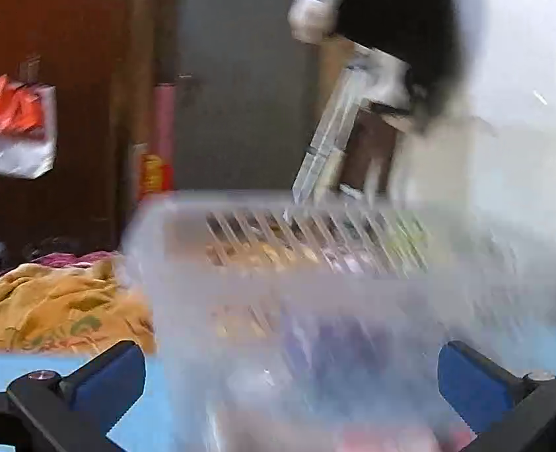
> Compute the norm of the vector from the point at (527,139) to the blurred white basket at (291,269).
1.00 m.
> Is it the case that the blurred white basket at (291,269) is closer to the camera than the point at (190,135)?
Yes.
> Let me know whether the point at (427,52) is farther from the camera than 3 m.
No.
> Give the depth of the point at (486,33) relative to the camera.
1.16 m.
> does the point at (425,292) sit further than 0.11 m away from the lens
Yes.
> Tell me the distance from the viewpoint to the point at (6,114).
2.02 m.
